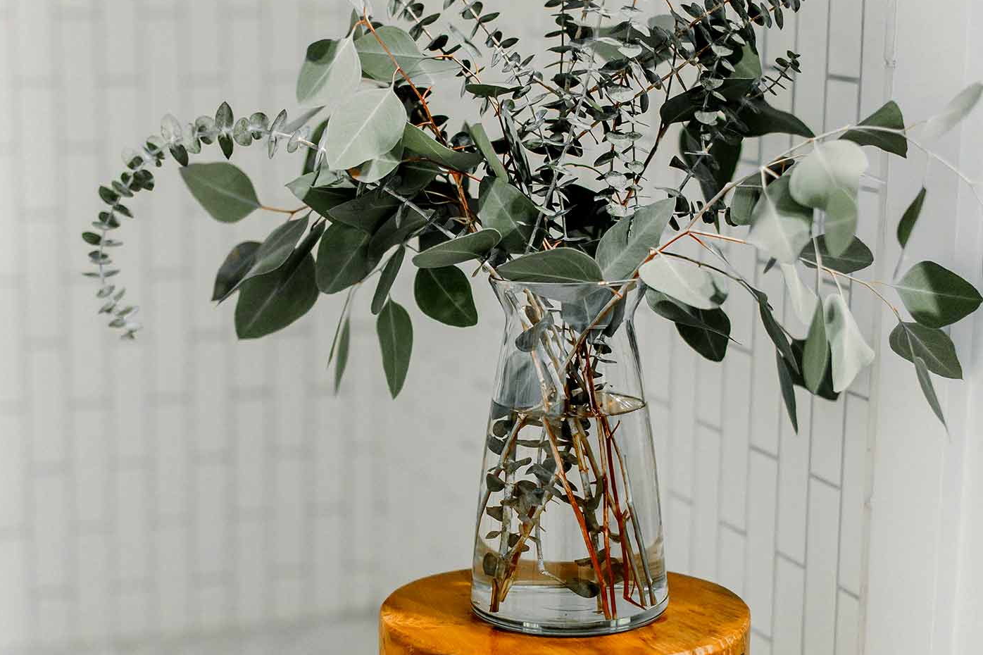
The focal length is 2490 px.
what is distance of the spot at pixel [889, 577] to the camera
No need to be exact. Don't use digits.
one hundred ninety-seven centimetres
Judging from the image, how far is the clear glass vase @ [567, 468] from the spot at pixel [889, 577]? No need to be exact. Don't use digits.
thirty-two centimetres
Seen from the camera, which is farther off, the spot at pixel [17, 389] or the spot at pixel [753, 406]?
the spot at pixel [17, 389]
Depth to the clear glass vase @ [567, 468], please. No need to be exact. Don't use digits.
one hundred eighty-one centimetres
